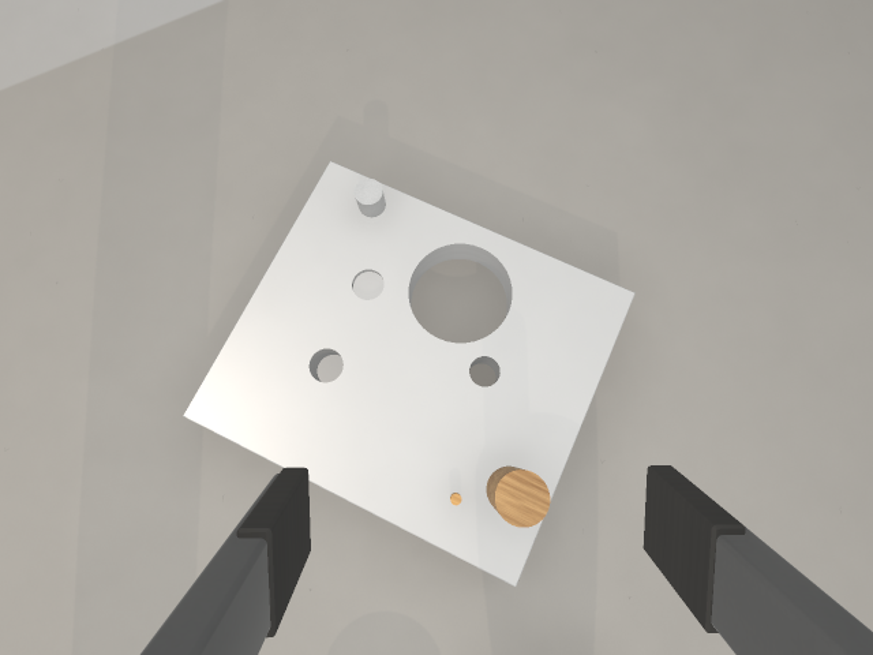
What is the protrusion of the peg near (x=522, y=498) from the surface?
4.1 centimeters
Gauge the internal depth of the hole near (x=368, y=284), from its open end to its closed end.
0.3 centimeters
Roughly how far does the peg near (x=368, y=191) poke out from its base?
1.5 centimeters
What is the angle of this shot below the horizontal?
77 degrees
